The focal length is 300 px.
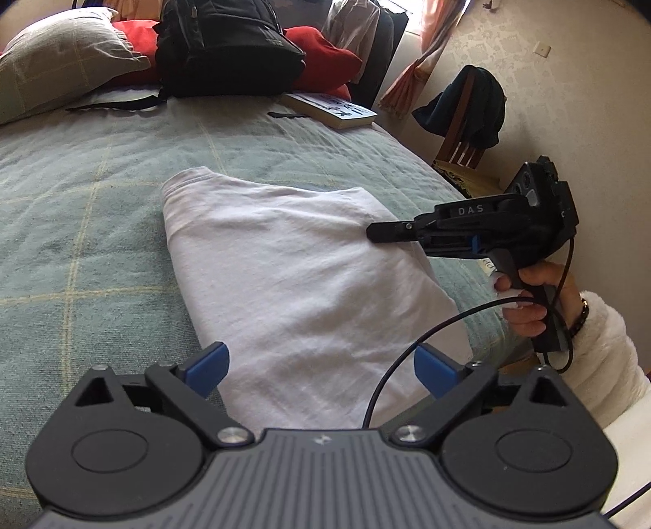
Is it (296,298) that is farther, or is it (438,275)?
(438,275)

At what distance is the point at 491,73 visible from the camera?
123.8 cm

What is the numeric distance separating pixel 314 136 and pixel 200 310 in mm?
476

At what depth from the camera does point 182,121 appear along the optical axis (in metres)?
0.432

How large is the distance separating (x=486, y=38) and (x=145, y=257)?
2.008 m

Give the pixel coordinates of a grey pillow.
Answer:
(61, 61)

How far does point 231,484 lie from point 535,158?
170.1 cm

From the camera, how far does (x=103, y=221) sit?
0.229m

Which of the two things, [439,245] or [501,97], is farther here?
[501,97]

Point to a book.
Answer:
(329,110)

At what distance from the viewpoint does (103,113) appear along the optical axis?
385mm

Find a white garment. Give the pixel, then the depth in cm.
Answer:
(293, 281), 21.1 cm

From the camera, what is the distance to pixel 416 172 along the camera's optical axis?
2.070 feet

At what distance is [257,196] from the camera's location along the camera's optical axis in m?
0.291

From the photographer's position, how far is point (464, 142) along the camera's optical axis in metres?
1.190

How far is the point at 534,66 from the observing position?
3.341ft

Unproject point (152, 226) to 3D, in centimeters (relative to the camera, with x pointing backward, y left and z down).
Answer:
(-24.9, 15.8, -4.5)

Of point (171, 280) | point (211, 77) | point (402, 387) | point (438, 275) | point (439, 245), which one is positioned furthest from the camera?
point (211, 77)

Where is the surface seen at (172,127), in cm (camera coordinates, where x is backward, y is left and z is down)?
(-40.4, 24.1, -23.5)

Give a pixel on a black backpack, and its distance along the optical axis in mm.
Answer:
(227, 44), 450 mm

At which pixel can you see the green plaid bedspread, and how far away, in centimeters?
[81, 244], 20.2 centimeters

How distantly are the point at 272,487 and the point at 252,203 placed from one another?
10.45 inches
